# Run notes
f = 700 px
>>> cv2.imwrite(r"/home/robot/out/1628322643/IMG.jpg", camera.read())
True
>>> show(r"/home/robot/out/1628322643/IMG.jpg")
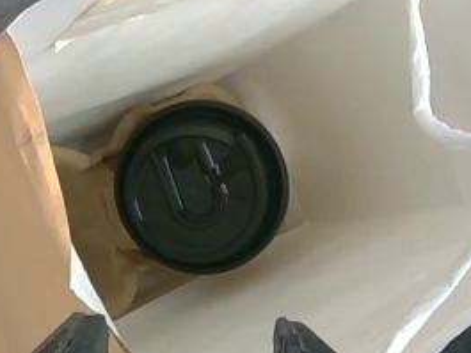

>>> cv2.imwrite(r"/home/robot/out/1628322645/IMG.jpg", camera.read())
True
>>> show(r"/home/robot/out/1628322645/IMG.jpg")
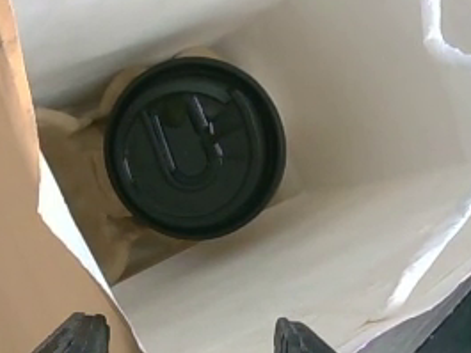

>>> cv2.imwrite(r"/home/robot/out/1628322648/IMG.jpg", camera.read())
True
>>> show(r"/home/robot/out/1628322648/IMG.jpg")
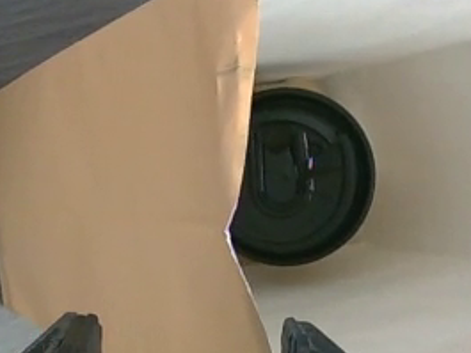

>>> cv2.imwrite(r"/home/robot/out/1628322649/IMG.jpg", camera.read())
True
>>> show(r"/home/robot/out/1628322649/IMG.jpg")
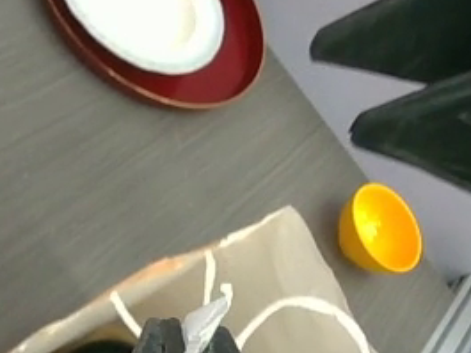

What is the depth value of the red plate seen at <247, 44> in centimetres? 90.1 cm
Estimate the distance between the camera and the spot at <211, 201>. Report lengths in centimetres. 76.8 cm
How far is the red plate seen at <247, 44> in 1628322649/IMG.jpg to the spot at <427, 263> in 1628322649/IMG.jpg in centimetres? 37.7 cm
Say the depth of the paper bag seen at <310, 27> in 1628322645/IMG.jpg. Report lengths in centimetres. 35.9 cm
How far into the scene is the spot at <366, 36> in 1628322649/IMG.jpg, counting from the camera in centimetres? 29.5 cm
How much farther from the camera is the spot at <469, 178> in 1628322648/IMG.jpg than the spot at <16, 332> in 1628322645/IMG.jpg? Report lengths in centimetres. 11.9 cm
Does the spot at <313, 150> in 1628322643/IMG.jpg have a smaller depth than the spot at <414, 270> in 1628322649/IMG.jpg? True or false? True
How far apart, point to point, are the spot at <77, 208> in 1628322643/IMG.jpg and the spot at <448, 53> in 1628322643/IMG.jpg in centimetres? 20.3 cm
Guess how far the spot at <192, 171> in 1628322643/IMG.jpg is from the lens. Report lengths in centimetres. 34.5 cm
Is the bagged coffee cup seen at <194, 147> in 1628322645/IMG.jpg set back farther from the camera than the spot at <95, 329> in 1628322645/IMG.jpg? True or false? True
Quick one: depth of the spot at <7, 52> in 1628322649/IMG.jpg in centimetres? 69.7 cm
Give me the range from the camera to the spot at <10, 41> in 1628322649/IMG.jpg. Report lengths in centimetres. 70.4 cm
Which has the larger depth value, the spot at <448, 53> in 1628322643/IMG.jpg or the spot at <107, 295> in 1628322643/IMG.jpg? The spot at <107, 295> in 1628322643/IMG.jpg
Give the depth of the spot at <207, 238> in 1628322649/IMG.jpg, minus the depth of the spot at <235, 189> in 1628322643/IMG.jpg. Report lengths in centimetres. 39.8 cm
